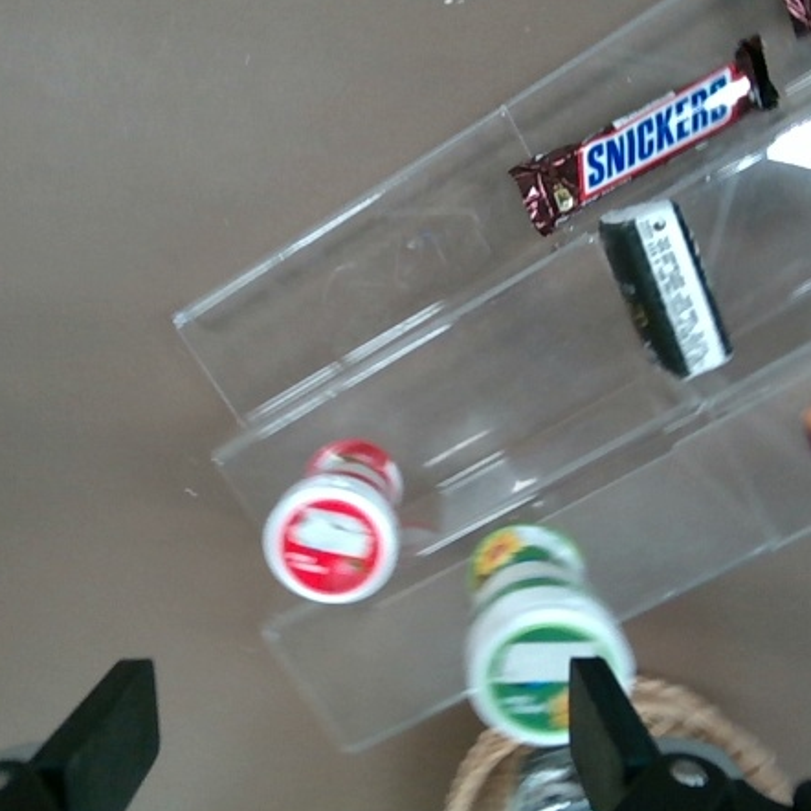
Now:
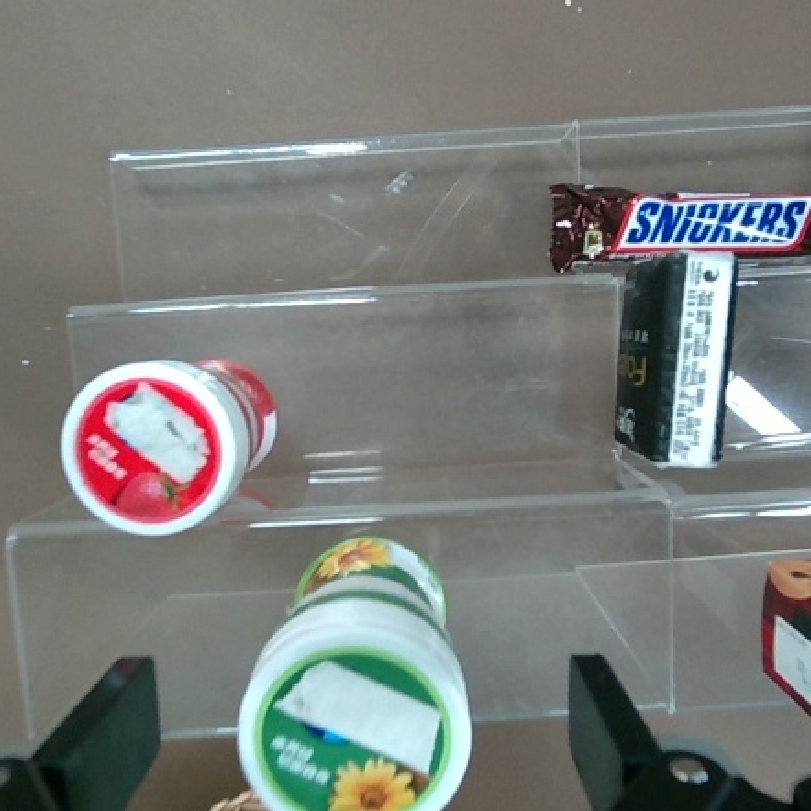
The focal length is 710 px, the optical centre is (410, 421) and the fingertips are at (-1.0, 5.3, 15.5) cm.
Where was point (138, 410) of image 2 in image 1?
[311, 526]
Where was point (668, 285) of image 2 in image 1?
[631, 249]
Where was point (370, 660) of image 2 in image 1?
[538, 631]
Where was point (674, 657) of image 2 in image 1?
[762, 507]
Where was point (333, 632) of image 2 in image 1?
[507, 624]
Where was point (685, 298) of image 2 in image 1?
[647, 252]
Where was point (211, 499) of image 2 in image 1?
[385, 558]
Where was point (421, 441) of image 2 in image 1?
[504, 429]
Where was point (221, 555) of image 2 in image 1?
[409, 581]
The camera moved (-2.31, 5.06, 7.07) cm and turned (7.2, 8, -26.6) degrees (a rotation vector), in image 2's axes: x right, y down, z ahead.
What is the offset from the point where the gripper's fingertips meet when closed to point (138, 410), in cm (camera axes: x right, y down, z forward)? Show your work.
In image 1: (311, 526)
Lens distortion: small
Without the rotation = (311, 526) rotated by (-7.2, -8, 26.6) degrees = (147, 539)
Shift in y = 539 - 410 = 129 px
Pixels from centre = 539 - 421 = 118 px
Depth = (focal length * move down - pixels from centre * move ahead) / shift = (710 * 5.06 - 118 * 7.07) / 129 = (3592.6 - 834.26) / 129 = 2758.34 / 129 = 21.4 cm
Right of the camera = (x - centre x) * depth / focal length = (138 - 410) * 21.4 / 710 = -8.2 cm
Down from the camera = (y - centre y) * depth / focal length = (410 - 421) * 21.4 / 710 = -0.3 cm
Offset = (right, down, depth) - fingertips = (-8.2, -0.3, 21.4) - (-1.0, 5.3, 15.5) = (-7.2, -5.6, 5.9) cm
Between the fingers? no
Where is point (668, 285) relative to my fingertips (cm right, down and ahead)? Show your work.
In image 1: (631, 249)
Lens distortion: small
Without the rotation = (631, 249) rotated by (-7.2, -8, 26.6) degrees = (558, 431)
Shift in y = 431 - 285 = 146 px
Pixels from centre = 431 - 421 = 10 px
Depth = (focal length * move down - pixels from centre * move ahead) / shift = (710 * 5.06 - 10 * 7.07) / 146 = (3592.6 - 70.7) / 146 = 3521.9 / 146 = 24.1 cm
Right of the camera = (x - centre x) * depth / focal length = (668 - 410) * 24.1 / 710 = 8.8 cm
Down from the camera = (y - centre y) * depth / focal length = (285 - 421) * 24.1 / 710 = -4.6 cm
Offset = (right, down, depth) - fingertips = (8.8, -4.6, 24.1) - (-1.0, 5.3, 15.5) = (9.8, -9.9, 8.6) cm
Between the fingers? no
